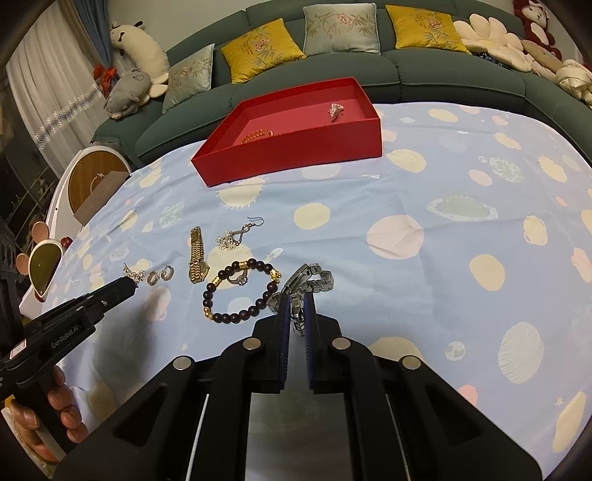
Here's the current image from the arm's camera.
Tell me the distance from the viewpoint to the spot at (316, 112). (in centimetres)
37.4 cm.
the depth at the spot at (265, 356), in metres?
0.074 m.
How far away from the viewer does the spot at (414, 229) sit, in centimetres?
16.9 cm.
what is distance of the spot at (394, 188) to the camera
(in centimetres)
20.3 cm.
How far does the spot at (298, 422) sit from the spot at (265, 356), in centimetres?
7.9 cm.
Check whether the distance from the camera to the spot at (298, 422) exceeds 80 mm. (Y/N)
Y.
